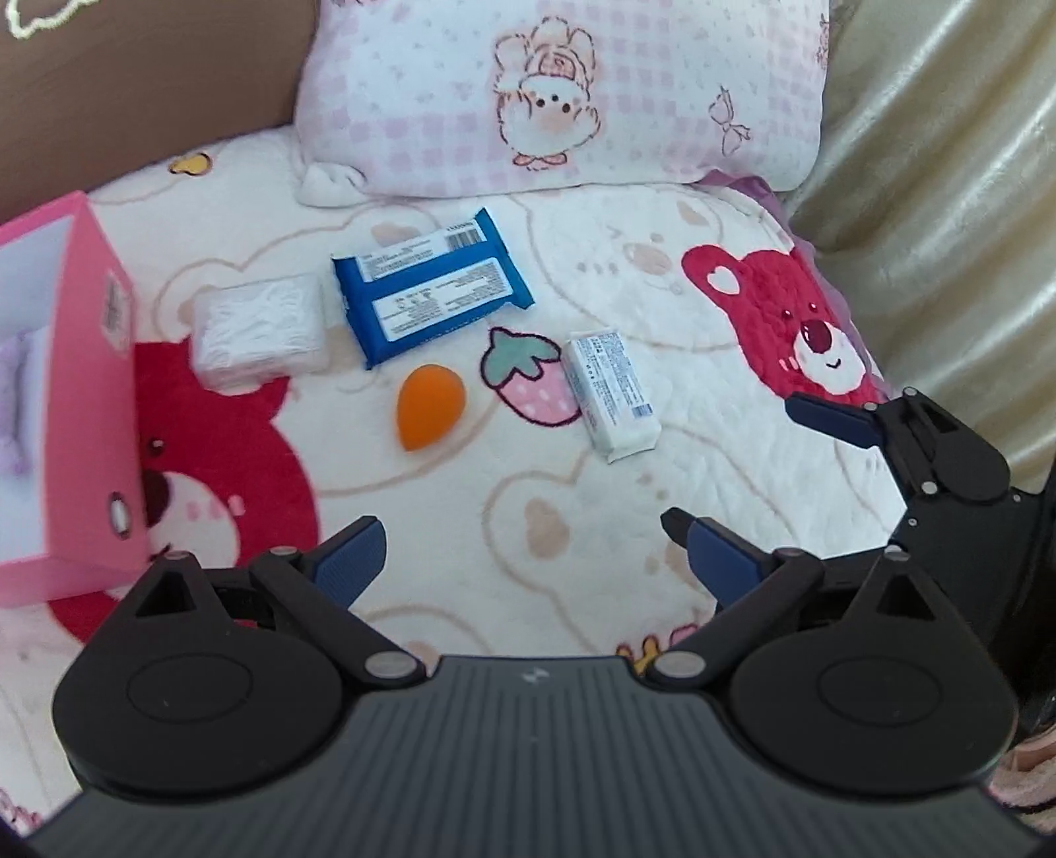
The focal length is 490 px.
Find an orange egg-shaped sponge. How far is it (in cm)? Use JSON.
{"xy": [430, 403], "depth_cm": 28.3}
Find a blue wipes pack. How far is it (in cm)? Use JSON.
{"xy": [408, 293], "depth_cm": 31.7}
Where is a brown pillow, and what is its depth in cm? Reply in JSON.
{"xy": [170, 99], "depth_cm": 25.4}
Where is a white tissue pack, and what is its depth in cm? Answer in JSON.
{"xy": [262, 332], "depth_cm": 27.1}
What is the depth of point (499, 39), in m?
0.310
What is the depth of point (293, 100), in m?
0.330
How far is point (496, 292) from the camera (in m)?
0.331
